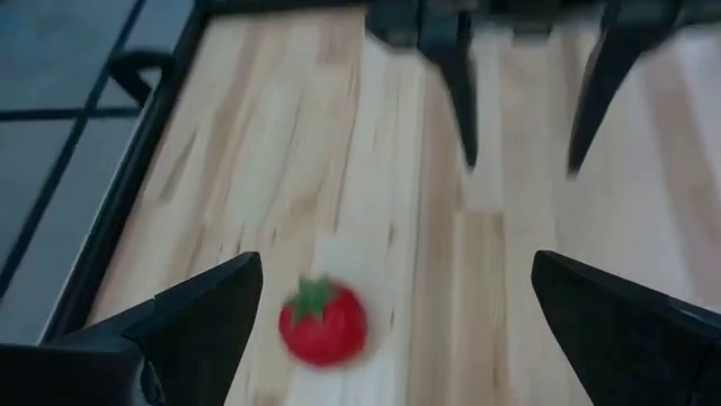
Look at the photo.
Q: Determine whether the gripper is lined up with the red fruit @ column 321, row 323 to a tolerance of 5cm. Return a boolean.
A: false
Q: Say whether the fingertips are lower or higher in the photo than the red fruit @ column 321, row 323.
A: higher
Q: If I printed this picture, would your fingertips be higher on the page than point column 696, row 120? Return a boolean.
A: false
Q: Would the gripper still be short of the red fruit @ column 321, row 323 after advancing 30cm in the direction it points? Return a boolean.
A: false
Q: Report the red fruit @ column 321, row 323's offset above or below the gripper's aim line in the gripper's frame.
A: 11.3cm down
